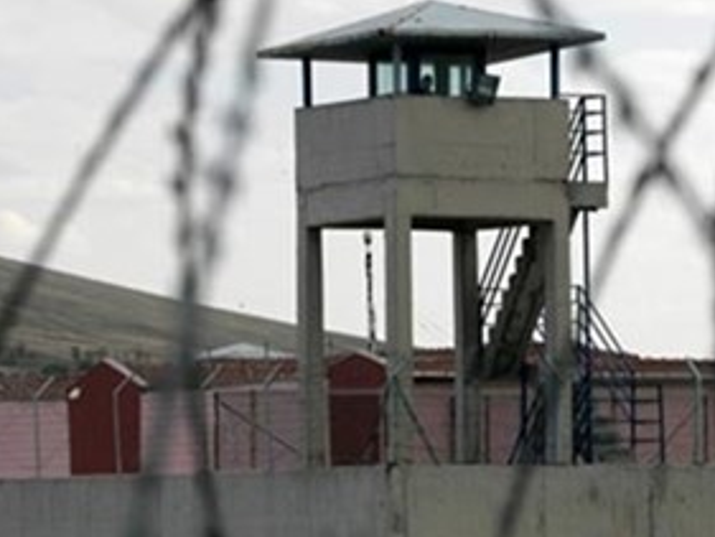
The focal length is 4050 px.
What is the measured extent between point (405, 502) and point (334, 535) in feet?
3.05

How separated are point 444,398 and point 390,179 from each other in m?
2.47

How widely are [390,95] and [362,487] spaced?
4864 millimetres

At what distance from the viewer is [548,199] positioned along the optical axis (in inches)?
1565

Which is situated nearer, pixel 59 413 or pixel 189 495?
pixel 189 495

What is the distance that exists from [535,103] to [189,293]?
2723 cm

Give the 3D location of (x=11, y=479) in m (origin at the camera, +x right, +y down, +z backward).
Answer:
(-3.41, 2.08, -39.93)

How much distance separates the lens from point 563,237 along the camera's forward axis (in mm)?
39851

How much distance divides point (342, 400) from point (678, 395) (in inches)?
133

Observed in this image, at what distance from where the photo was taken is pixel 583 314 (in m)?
39.8

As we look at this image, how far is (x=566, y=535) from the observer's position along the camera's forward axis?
36.3 metres

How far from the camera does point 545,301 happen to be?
4020 cm

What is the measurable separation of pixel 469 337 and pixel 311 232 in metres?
2.07

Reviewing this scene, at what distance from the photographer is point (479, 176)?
39206mm

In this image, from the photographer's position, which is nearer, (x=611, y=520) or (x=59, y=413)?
(x=611, y=520)

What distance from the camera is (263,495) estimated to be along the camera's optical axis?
36797mm

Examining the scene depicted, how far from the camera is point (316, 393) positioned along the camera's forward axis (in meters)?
39.7

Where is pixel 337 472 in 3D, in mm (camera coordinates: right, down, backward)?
(-181, 1806, -35944)

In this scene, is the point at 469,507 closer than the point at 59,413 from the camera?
Yes

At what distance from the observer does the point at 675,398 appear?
133 ft

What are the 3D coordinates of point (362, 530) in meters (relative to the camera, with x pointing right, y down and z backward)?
(0.04, 2.30, -35.63)
